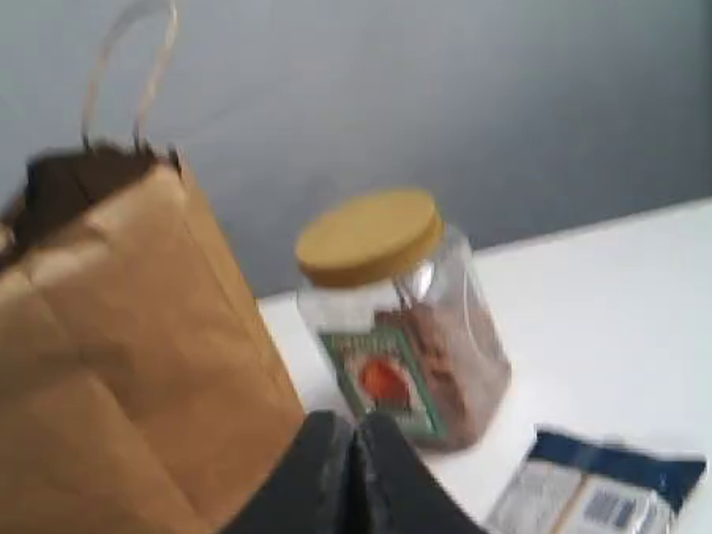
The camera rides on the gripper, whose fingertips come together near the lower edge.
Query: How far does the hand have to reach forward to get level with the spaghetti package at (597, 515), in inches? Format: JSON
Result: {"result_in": 9.2}
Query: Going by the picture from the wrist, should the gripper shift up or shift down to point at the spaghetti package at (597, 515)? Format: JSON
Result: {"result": "down"}
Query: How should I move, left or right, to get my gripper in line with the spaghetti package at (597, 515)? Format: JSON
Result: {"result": "right"}
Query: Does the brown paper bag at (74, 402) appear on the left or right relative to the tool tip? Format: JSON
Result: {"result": "left"}
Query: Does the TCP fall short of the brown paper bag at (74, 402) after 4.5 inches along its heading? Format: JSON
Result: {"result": true}
